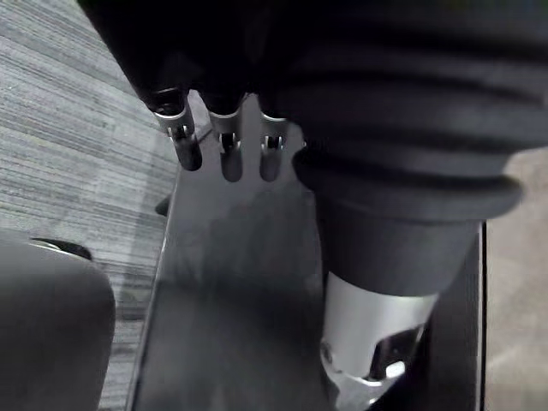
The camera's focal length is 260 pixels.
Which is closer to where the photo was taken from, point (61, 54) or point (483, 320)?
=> point (483, 320)
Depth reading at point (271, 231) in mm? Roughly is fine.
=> 199 mm
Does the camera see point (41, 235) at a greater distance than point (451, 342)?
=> yes
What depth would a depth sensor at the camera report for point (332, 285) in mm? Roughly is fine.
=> 76 mm
